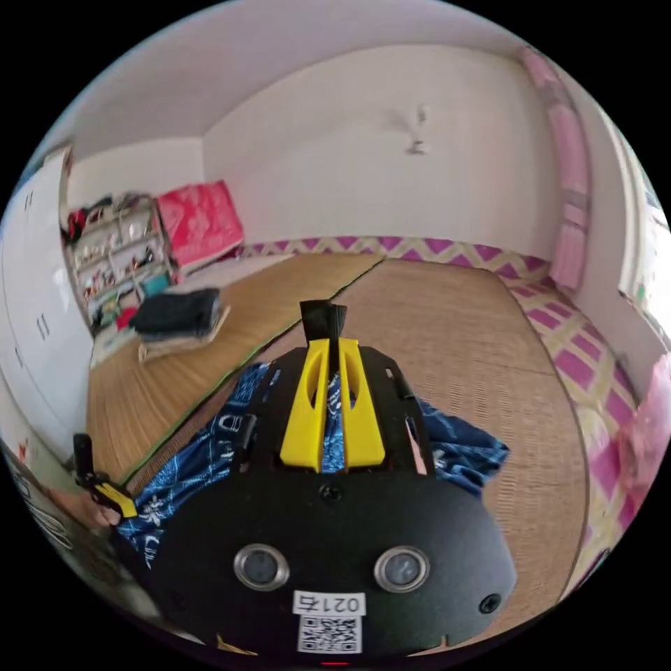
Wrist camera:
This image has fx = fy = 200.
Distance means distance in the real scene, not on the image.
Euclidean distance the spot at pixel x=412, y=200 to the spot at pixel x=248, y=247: 6.3 feet
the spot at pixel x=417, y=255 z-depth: 4.4 feet
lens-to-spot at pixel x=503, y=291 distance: 2.7 feet
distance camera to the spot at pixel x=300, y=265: 4.5 feet
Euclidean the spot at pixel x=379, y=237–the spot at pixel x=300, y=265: 2.2 feet
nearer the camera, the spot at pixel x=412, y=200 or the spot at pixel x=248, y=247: the spot at pixel x=412, y=200
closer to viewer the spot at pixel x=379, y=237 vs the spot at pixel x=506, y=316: the spot at pixel x=506, y=316
